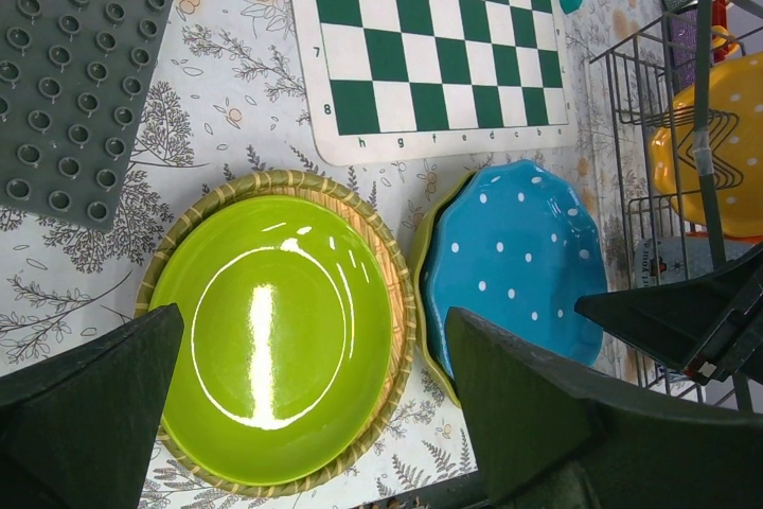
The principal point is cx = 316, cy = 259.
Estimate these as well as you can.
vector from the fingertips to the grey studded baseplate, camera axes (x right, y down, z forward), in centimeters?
(-13.0, -9.5, 4.2)
